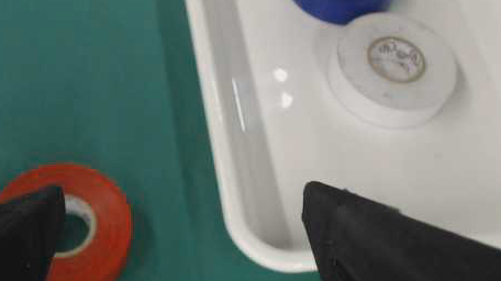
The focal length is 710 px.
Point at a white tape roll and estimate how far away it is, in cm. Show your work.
Location: (392, 75)
Endpoints: (337, 44), (447, 99)
Apparent span = √((447 - 337)² + (99 - 44)²) = 123 px
Actual span ≈ 7.4 cm
Depth = focal length · actual span / apparent span = 710 · 7.4 / 123 = 42.7 cm
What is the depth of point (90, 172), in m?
0.390
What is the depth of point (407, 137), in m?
0.438
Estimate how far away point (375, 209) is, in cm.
12.9
